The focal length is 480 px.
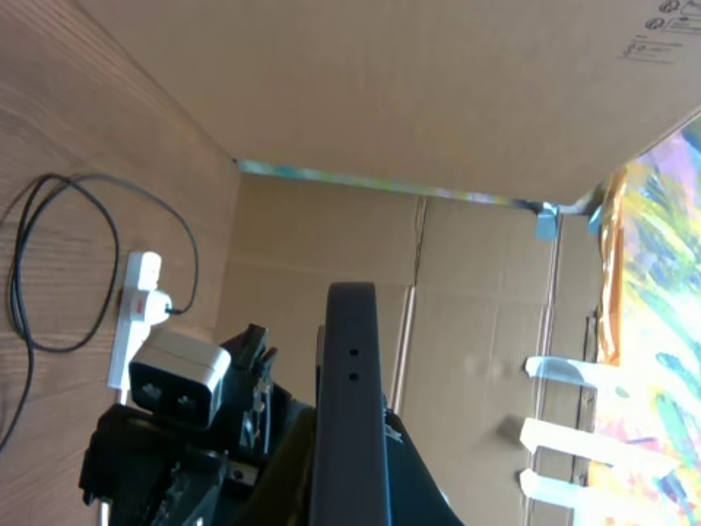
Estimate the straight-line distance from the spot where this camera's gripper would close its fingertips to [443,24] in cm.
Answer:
50.2

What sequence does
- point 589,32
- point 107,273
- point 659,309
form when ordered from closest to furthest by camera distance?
point 589,32 < point 107,273 < point 659,309

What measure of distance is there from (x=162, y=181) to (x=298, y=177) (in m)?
0.40

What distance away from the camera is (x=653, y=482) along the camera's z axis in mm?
988

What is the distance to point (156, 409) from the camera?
0.820ft

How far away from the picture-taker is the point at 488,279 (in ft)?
3.49

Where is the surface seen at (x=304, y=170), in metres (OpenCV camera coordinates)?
(-0.105, -0.213, 1.091)

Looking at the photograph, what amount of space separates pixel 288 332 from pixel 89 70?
2.209 feet

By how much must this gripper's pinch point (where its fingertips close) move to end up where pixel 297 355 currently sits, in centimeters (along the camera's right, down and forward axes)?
(-12.2, 17.8, 99.2)

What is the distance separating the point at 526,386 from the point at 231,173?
812mm

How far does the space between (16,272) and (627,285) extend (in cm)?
110.2

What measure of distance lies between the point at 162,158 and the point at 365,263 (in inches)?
19.65

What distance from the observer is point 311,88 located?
2.225ft

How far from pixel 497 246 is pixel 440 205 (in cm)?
15.9

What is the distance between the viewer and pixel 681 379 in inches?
39.56

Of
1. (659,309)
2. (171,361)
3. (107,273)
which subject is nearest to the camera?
(171,361)

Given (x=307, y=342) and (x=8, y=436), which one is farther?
(x=307, y=342)

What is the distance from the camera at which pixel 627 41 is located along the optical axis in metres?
0.48

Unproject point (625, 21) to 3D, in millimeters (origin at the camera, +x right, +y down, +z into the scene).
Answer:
(270, -237, 458)

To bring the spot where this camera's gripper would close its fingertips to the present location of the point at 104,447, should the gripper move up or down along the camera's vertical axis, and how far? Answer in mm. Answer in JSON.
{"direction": "down", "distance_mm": 62}

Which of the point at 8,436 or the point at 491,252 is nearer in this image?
the point at 8,436

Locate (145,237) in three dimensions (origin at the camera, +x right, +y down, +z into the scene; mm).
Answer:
(-326, -41, 757)

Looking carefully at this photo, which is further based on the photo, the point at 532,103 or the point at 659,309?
the point at 659,309

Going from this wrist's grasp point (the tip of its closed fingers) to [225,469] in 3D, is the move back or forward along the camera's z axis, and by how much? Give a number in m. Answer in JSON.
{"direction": "forward", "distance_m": 0.160}

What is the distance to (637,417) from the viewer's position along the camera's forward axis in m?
1.00

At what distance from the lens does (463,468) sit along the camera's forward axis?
1.03 m

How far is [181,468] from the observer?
0.800ft
